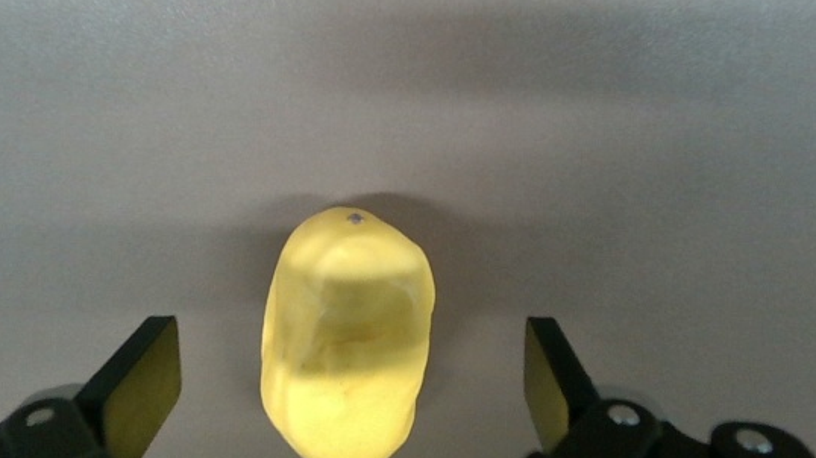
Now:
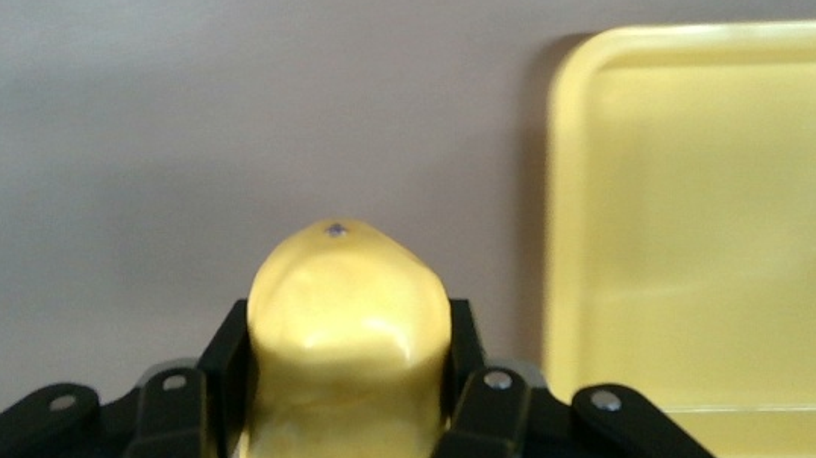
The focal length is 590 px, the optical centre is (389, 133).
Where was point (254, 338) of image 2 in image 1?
on the gripper
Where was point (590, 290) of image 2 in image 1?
out of view
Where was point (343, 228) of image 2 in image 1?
moved
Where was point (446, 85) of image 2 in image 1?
out of view
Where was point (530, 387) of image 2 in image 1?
on the gripper
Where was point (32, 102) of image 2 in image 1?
[407, 166]
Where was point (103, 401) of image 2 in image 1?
on the gripper
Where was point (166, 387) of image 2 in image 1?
on the gripper
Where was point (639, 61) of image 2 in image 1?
out of view
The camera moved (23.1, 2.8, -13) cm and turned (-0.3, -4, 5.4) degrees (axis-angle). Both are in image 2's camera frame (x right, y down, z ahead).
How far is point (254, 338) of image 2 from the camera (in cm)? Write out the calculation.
In image 1: it moves with the camera, so can't triangulate
Depth ≈ 14.0 cm
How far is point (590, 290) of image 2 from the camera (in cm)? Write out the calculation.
In image 1: out of view, so can't triangulate
Depth ≈ 33.9 cm
